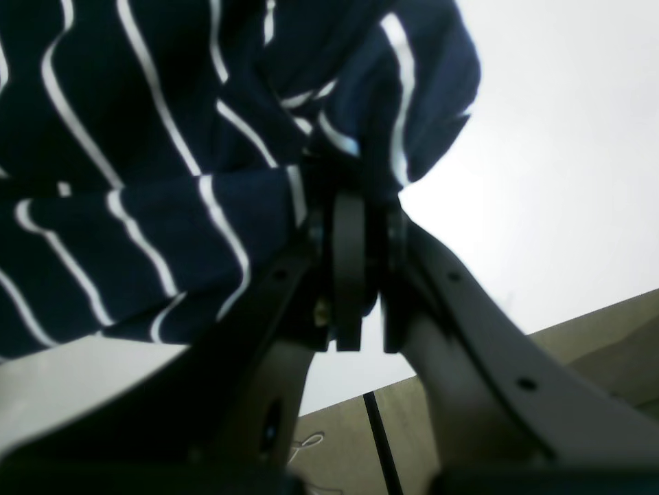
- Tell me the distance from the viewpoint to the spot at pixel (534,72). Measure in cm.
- ~16.8 centimetres
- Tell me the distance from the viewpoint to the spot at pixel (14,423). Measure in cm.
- ~21.0 centimetres
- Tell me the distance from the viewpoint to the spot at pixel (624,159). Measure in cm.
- ~19.0 centimetres
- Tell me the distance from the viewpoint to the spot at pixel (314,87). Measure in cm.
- ~15.2 centimetres
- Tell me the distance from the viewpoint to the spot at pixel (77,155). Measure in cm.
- ~15.6 centimetres
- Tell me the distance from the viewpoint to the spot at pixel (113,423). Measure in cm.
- ~5.1 centimetres
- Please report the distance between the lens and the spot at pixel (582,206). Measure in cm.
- ~19.9 centimetres
